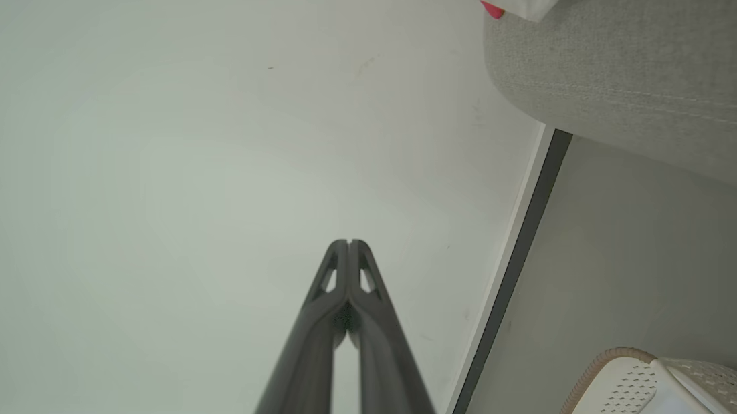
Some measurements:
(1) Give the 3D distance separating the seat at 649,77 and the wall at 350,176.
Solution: Roughly 20.0 in.
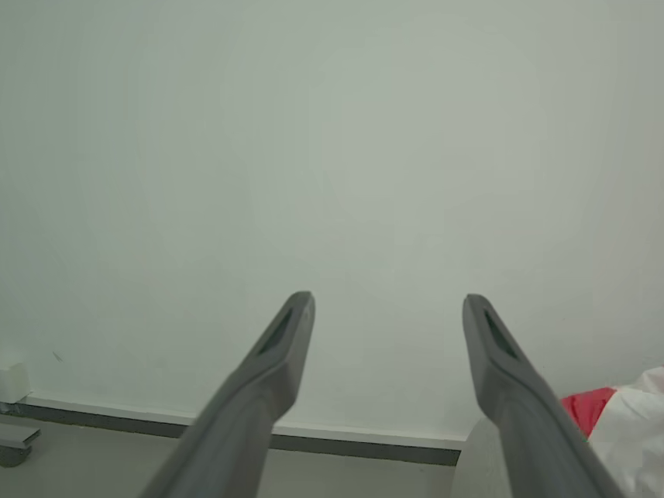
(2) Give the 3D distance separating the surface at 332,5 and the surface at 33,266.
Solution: Roughly 30.9 in.
